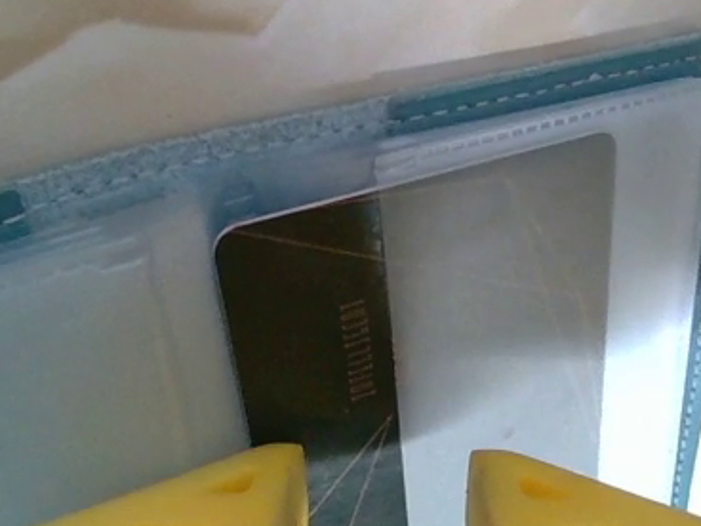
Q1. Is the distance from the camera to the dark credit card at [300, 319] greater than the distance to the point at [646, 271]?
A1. nope

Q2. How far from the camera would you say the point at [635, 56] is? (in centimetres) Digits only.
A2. 10.3

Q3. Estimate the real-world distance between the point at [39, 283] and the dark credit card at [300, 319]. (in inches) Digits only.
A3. 1.2

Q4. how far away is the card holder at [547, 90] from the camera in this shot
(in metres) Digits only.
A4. 0.099

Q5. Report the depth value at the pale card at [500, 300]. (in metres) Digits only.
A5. 0.106

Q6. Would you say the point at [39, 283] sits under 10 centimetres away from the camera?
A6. yep

